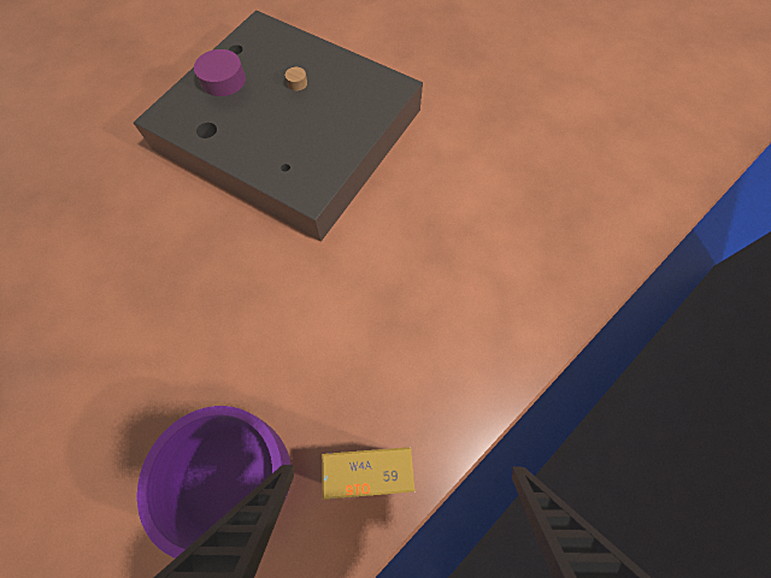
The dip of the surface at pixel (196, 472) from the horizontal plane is 0°.
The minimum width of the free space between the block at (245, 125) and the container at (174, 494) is 12.0 centimeters.
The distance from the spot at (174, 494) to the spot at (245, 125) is 23.3 centimeters.
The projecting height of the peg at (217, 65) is 1.3 centimeters.
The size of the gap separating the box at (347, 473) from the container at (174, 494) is 2.3 centimeters.
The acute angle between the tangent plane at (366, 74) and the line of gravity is 90°.
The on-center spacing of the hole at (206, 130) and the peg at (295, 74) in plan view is 7.4 centimeters.
